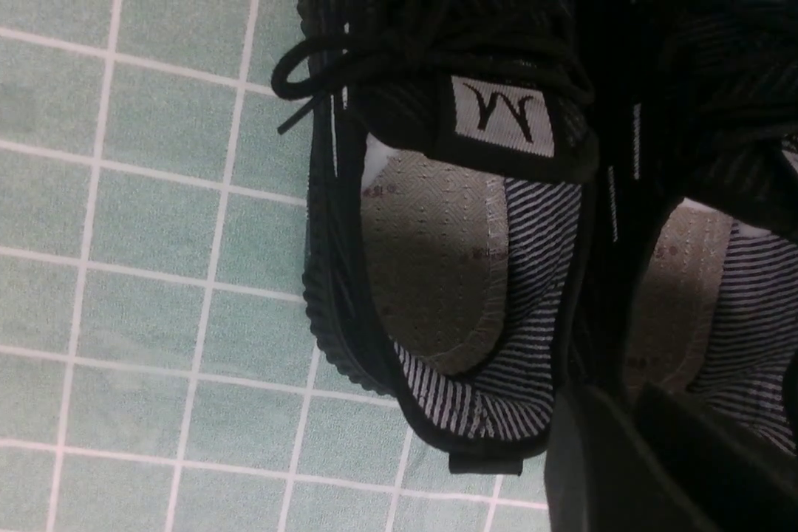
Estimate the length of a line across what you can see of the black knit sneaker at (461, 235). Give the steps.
Physical span ≈ 10.0 cm
Endpoints: (308, 235), (587, 235)
Span in pixels = 587 − 308 = 279 px
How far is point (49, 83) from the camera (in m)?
0.251
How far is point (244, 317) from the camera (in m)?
0.280
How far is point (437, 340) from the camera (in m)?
0.251
